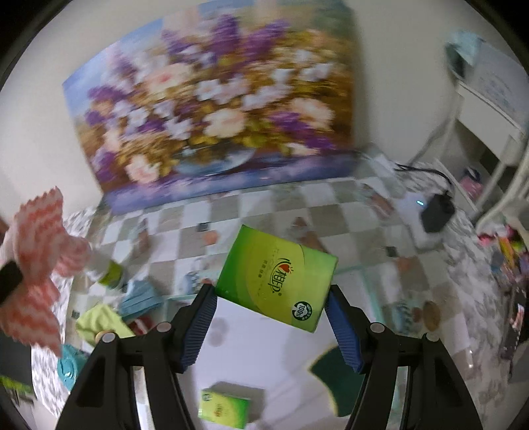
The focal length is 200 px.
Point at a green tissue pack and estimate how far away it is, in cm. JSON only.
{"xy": [274, 277], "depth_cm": 10.5}
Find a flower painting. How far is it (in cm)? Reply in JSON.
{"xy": [219, 96], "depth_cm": 28.2}
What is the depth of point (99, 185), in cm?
35.8
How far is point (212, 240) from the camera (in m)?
0.347
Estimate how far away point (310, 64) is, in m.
0.249
